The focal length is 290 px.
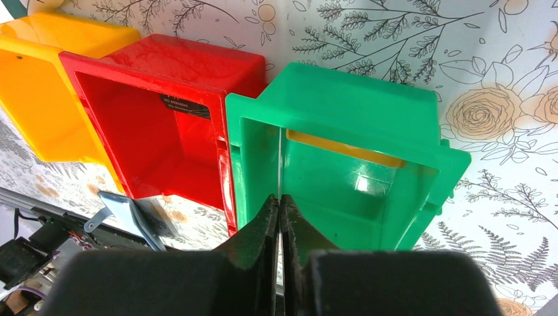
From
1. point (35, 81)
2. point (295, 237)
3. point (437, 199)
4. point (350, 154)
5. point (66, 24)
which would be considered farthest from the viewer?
point (35, 81)

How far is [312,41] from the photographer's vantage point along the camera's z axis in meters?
0.194

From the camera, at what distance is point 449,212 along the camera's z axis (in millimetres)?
243

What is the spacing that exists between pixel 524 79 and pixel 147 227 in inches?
20.76

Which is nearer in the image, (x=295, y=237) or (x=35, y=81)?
(x=295, y=237)

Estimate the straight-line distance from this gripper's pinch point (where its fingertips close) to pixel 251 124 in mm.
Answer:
47

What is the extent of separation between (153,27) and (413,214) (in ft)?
0.792

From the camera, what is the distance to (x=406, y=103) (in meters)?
0.170

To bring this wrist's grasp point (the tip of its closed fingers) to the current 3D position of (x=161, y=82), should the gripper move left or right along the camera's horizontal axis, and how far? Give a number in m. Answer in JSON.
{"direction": "left", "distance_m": 0.068}

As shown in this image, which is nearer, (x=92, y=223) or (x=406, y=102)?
(x=406, y=102)

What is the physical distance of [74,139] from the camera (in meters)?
0.322

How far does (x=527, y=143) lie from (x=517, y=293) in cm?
18.1

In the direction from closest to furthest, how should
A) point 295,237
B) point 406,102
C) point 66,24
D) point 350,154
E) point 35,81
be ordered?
point 295,237 < point 406,102 < point 350,154 < point 66,24 < point 35,81

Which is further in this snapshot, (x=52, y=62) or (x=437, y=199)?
(x=52, y=62)

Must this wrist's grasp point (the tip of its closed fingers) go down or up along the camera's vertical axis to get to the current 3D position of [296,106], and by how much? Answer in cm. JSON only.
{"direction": "up", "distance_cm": 4.8}

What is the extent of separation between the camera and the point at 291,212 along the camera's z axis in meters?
0.110

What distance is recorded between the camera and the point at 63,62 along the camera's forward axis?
0.587 ft

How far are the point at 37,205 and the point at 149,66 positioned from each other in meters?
0.751

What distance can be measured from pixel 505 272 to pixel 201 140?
0.321 metres

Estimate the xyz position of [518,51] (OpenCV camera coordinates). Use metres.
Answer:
(0.131, -0.060, 0.155)

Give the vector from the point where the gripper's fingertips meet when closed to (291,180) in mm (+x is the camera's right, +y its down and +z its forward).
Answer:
(10, 1, 137)

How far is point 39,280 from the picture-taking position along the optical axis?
871mm

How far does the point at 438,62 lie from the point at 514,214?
0.141 m

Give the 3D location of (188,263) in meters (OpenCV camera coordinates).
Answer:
(-0.011, 0.012, 0.033)

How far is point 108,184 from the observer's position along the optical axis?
467 millimetres

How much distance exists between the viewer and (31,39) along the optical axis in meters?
0.204

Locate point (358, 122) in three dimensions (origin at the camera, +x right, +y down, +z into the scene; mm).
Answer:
(39, -20, 144)
